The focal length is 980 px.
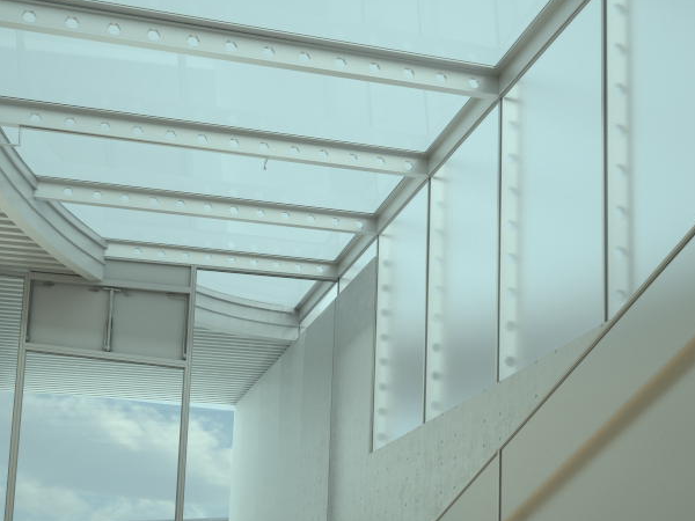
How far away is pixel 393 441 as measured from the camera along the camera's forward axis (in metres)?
10.4

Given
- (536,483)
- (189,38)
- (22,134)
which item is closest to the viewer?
(536,483)

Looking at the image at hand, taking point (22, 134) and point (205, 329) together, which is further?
point (205, 329)

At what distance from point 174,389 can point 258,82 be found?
4713mm

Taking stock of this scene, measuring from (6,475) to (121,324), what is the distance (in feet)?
7.73

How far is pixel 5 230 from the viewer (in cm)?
1131

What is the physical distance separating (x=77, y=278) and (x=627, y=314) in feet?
33.5

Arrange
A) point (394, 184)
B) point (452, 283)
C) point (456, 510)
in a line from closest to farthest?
point (456, 510), point (452, 283), point (394, 184)

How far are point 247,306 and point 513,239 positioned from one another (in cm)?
564

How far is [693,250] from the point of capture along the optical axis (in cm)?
312

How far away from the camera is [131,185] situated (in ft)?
37.4

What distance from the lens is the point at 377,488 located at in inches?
422

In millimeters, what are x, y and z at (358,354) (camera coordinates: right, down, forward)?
(134, 1149, 12172)

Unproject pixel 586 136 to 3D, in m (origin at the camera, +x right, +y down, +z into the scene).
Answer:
(1.72, -0.86, 7.41)

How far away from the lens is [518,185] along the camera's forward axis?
27.7 feet

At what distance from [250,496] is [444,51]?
616 centimetres

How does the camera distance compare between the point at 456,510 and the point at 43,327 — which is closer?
the point at 456,510

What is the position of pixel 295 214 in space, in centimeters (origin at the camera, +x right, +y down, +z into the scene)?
(-59, -49, 1197)

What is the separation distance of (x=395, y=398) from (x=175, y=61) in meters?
4.01

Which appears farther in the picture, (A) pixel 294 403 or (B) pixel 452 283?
(A) pixel 294 403

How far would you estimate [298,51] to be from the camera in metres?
8.67

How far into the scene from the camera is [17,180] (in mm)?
10687

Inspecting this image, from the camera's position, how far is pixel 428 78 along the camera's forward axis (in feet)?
29.4
